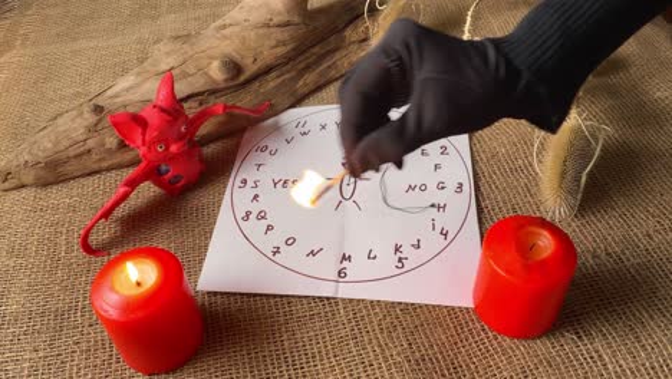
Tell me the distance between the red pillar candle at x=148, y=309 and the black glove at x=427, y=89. 9.7 inches
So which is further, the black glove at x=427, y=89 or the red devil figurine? the red devil figurine
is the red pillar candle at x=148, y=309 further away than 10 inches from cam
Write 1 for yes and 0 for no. 1
